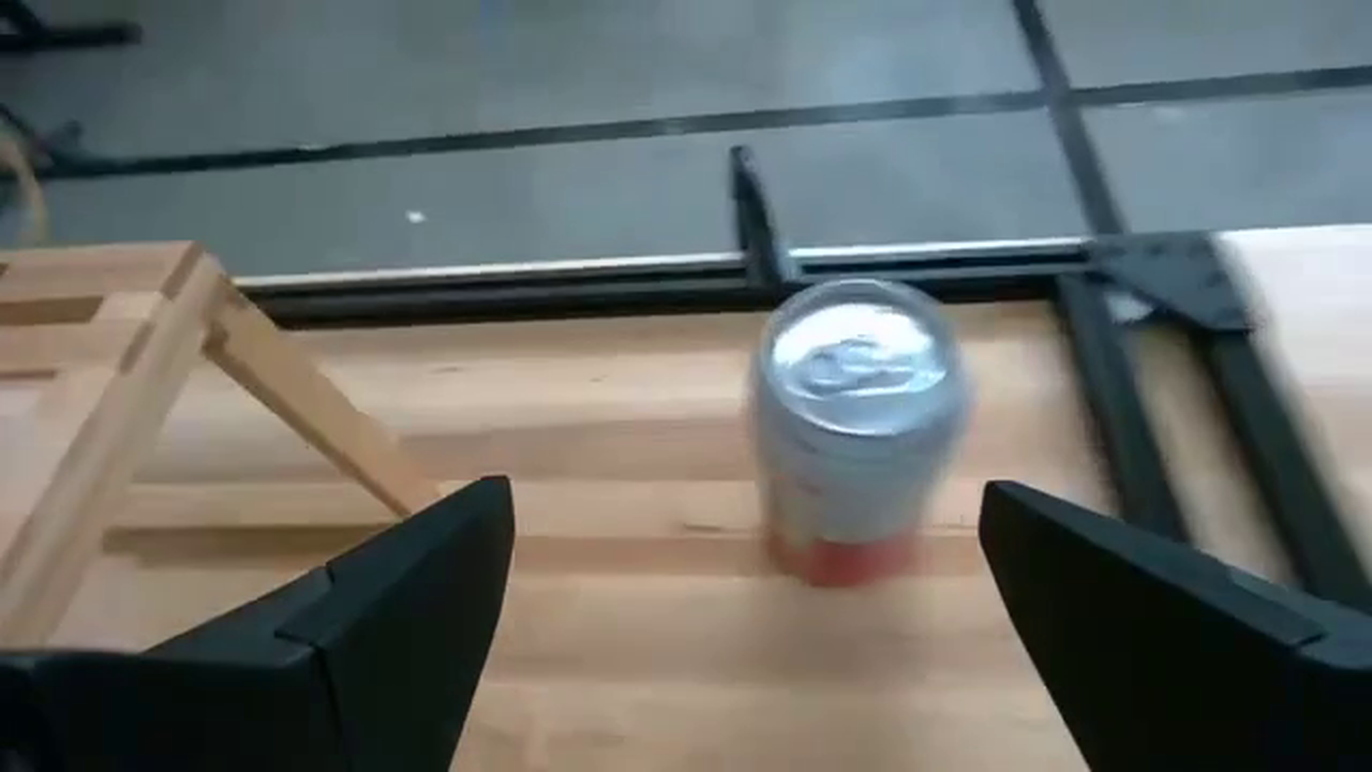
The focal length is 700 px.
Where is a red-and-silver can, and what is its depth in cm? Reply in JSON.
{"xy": [858, 432], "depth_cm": 19.3}
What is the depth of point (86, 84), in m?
2.308
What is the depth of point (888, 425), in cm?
19.2
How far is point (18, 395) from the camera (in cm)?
16.7
